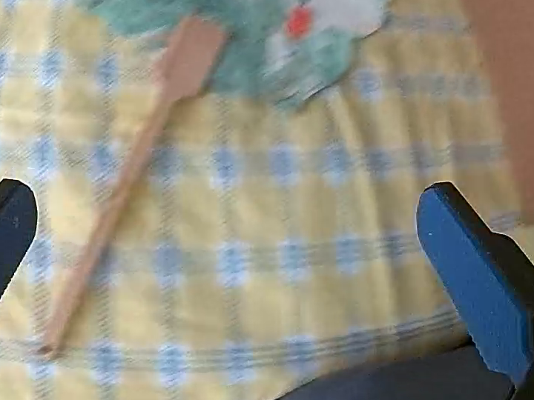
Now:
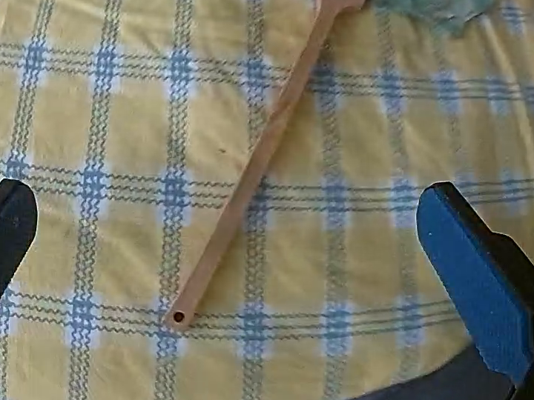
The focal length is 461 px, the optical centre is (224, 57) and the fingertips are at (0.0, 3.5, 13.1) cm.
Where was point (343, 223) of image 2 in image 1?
[176, 281]
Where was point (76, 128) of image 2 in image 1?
out of view
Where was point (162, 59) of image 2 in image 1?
[30, 147]
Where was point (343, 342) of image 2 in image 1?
[178, 376]
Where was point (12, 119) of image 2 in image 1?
out of view
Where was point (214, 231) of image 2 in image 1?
[67, 286]
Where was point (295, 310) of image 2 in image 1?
[138, 348]
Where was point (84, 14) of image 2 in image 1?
out of view
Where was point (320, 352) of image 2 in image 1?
[160, 382]
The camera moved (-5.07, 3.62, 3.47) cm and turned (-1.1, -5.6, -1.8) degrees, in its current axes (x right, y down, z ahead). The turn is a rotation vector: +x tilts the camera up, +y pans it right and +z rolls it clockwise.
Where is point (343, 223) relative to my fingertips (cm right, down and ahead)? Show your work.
In image 1: (176, 281)
Lens distortion: too large to triangulate
Depth ≈ 16.0 cm
Right of the camera ≈ 4.5 cm
Down from the camera ≈ 6.2 cm
Offset = (right, down, depth) - fingertips = (4.5, 6.2, 16.0) - (0.0, 3.5, 13.1) = (4.5, 2.7, 2.9) cm
Between the fingers? no
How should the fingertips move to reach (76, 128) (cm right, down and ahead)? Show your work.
In image 1: out of view, so can't triangulate
Depth ≈ 16.5 cm
Right of the camera ≈ -5.5 cm
Down from the camera ≈ 2.7 cm
Offset = (right, down, depth) - fingertips = (-5.5, 2.7, 16.5) - (0.0, 3.5, 13.1) = (-5.5, -0.8, 3.4) cm
Between the fingers? no
